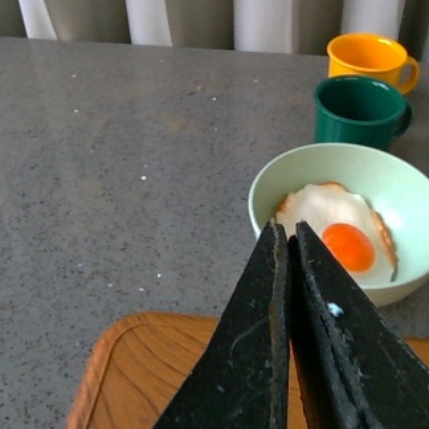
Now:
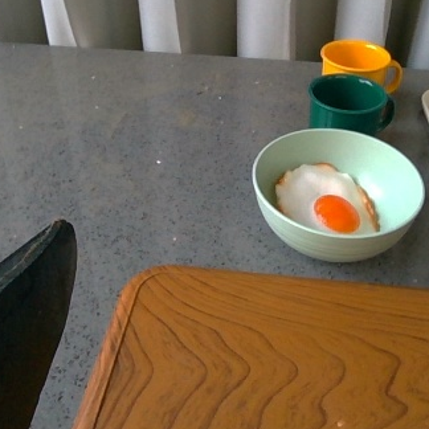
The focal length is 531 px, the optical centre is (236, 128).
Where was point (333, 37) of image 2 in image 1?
[340, 29]
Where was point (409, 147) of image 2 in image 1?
[428, 157]
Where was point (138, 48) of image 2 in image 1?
[125, 40]
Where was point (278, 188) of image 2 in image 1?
[279, 216]
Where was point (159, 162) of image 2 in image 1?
[144, 178]
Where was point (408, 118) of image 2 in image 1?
[425, 121]
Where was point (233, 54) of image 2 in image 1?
[229, 48]
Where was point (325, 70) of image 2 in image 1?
[332, 70]
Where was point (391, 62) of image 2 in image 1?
[407, 60]
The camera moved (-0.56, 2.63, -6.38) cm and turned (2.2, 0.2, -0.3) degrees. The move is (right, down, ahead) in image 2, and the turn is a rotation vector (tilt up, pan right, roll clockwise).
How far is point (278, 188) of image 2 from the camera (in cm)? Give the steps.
In image 1: (279, 216)
Lens distortion: small
Without the rotation = (279, 216) rotated by (-2.2, -0.2, 0.3) degrees = (277, 237)
Parallax in y = 237 - 188 = 49 px
Pixels from centre = 237 - 128 = 109 px
Depth = (focal length * move down - pixels from centre * move ahead) / parallax = (531 * 2.63 - 109 * (-6.38)) / 49 = (1396.53 - (-695.42)) / 49 = 2091.95 / 49 = 42.7 cm
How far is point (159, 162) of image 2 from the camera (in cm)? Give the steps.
In image 1: (144, 178)
Lens distortion: small
Without the rotation = (144, 178) rotated by (-2.2, -0.2, 0.3) degrees = (141, 198)
Parallax in y = 198 - 162 = 36 px
Pixels from centre = 198 - 128 = 70 px
Depth = (focal length * move down - pixels from centre * move ahead) / parallax = (531 * 2.63 - 70 * (-6.38)) / 36 = (1396.53 - (-446.6)) / 36 = 1843.13 / 36 = 51.2 cm
